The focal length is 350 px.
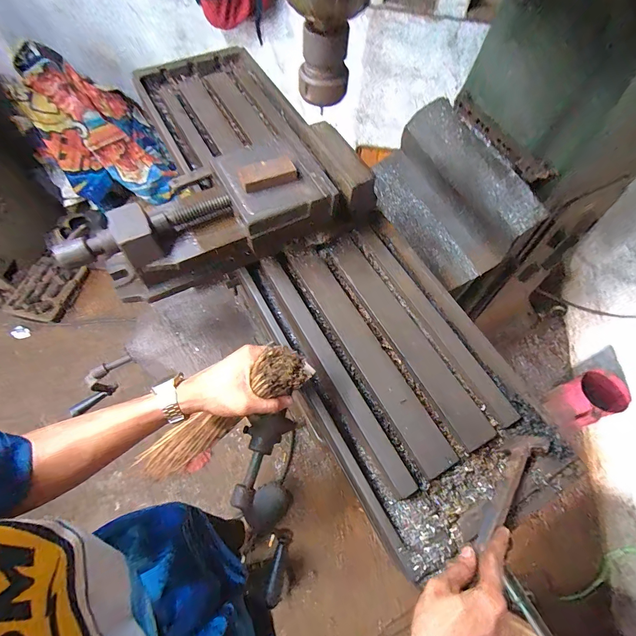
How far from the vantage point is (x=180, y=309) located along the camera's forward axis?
687mm

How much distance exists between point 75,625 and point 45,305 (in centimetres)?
160.1

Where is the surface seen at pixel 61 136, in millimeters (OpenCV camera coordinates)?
(-1014, -716, 1365)

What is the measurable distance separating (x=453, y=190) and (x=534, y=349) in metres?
1.112

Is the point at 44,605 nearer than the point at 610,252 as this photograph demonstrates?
Yes

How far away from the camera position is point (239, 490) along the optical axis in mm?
497

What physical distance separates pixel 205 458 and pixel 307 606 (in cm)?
60.5

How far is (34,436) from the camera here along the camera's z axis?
1.197 feet

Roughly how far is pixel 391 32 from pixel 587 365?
61.57 inches

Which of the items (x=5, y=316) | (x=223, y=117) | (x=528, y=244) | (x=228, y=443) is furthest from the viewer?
(x=5, y=316)

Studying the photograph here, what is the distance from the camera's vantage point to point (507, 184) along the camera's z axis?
0.686m

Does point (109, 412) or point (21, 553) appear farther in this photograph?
point (109, 412)

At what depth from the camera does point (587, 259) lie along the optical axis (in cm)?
164.7

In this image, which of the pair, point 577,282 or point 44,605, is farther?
point 577,282

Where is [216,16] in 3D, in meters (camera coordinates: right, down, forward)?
(-0.366, -1.085, 1.243)

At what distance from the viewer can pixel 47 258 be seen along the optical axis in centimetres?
159.5

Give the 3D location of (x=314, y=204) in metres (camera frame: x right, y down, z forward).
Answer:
(-0.005, -0.156, 0.472)

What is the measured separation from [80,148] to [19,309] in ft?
2.423

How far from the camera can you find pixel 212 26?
1.324 m

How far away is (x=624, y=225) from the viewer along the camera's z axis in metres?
1.463

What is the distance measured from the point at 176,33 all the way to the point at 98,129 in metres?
0.482

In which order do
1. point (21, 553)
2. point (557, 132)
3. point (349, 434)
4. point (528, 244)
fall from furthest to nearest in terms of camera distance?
point (528, 244) > point (557, 132) > point (349, 434) > point (21, 553)

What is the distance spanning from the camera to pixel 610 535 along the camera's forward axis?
1.222m
